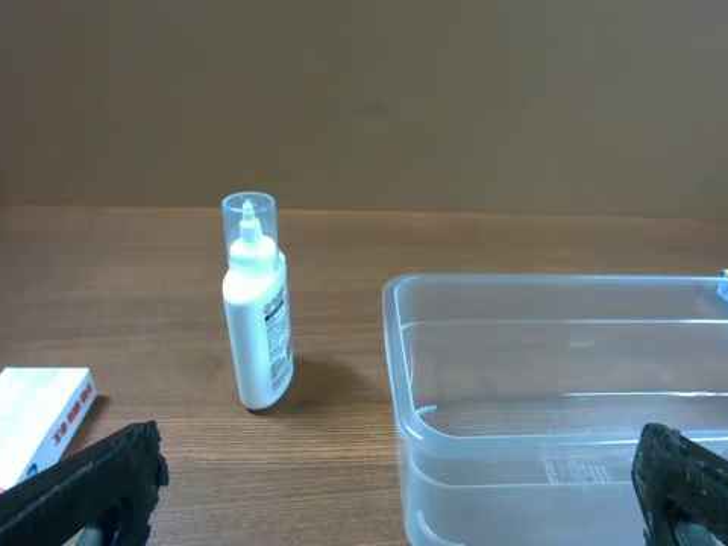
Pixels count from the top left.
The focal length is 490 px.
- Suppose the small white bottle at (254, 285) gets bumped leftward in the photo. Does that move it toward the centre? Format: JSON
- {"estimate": "no"}
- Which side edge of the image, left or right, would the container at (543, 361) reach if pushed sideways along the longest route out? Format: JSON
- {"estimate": "left"}
